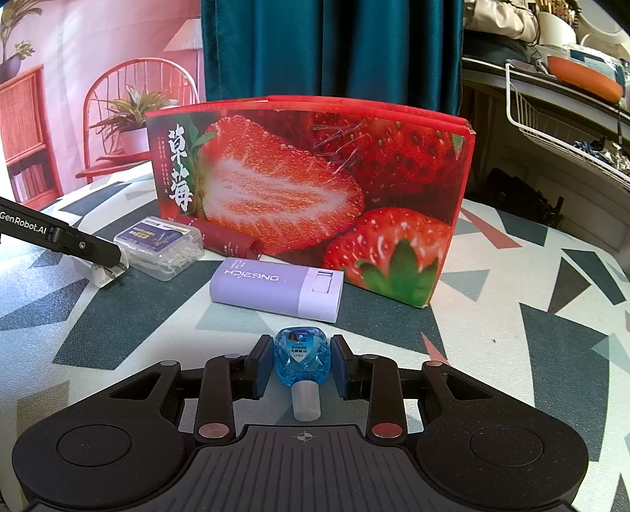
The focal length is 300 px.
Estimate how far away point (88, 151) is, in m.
0.73
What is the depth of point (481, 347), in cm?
17.0
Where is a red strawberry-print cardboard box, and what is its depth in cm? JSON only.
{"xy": [355, 187], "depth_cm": 18.1}
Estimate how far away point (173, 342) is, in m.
0.18
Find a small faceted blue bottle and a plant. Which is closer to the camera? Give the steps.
Small faceted blue bottle: at (300, 349), depth ≈ 13.8 cm
Plant: at (130, 112), depth ≈ 74.3 cm
Compare the depths: 13.8 < 74.3
Closer: small faceted blue bottle
